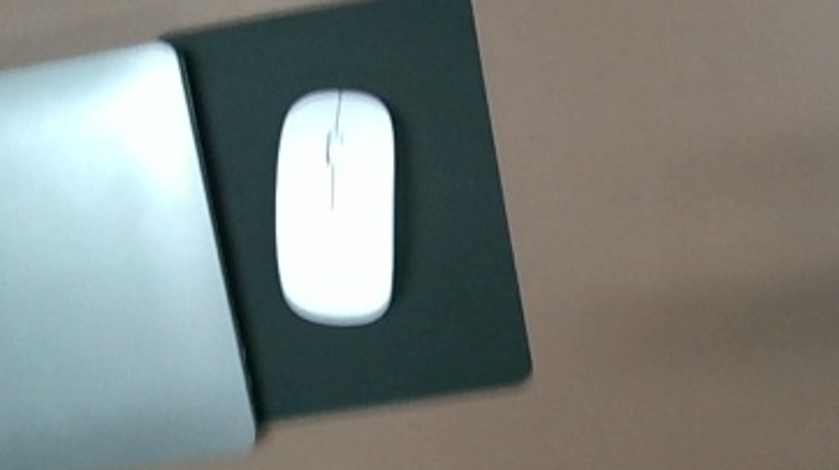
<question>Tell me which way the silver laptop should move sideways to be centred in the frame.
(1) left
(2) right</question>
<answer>(2)</answer>
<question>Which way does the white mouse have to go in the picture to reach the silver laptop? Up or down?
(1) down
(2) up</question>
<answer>(1)</answer>
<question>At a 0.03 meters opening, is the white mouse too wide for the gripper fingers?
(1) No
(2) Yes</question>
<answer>(2)</answer>
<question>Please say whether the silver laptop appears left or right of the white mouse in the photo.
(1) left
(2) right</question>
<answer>(1)</answer>
